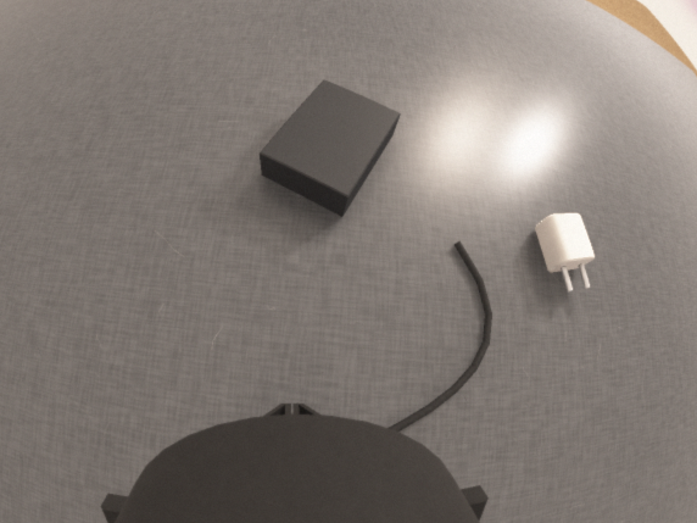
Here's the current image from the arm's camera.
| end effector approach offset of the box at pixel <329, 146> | 102 mm |
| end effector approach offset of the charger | 73 mm |
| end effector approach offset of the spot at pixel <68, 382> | 58 mm |
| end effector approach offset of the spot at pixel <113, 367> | 63 mm |
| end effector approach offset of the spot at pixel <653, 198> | 128 mm |
